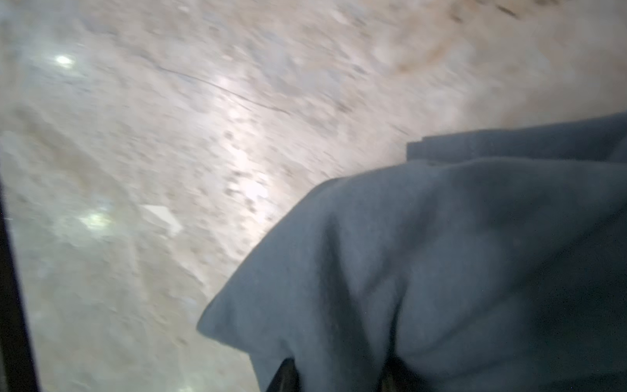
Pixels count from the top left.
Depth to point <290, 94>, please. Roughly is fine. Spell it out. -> four inches
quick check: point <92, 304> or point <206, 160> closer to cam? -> point <206, 160>
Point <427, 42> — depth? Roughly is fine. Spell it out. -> four inches
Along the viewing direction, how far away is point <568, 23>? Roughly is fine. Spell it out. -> three inches
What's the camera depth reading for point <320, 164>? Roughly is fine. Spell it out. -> four inches
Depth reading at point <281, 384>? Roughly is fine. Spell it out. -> three inches
